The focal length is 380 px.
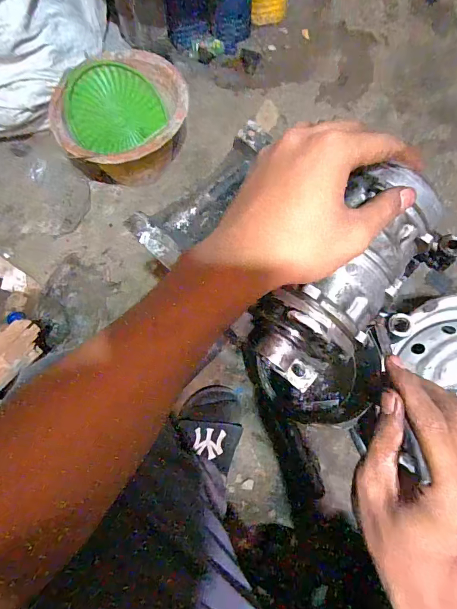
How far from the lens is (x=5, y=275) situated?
0.78 m

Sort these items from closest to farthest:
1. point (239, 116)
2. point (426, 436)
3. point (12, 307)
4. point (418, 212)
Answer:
point (426, 436) < point (418, 212) < point (12, 307) < point (239, 116)

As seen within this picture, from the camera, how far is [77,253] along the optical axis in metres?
0.79

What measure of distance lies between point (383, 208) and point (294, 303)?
0.263 ft

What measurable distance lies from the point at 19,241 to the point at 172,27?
62.1 cm

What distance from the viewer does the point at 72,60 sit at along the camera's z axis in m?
0.76

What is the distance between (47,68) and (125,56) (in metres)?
0.15

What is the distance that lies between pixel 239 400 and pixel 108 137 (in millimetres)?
586

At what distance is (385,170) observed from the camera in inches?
10.28

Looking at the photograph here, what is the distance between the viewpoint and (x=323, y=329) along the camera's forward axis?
0.806 ft

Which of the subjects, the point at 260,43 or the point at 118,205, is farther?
the point at 260,43

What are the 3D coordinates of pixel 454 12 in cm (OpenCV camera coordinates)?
(58.3, -75.1, 97.1)

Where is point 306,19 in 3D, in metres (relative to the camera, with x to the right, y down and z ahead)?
(0.201, -0.739, 0.979)

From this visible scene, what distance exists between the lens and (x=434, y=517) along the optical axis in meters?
0.21

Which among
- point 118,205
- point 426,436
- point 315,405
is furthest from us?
point 118,205

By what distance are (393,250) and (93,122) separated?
0.70 meters

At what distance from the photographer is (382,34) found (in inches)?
38.37

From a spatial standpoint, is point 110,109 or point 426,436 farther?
point 110,109

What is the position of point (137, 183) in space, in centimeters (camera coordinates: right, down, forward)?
(-19.9, -26.6, 82.8)

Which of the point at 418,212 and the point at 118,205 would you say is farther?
the point at 118,205

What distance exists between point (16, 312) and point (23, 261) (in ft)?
0.39

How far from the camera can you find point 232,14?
0.94 metres

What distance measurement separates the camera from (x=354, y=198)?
10.42 inches
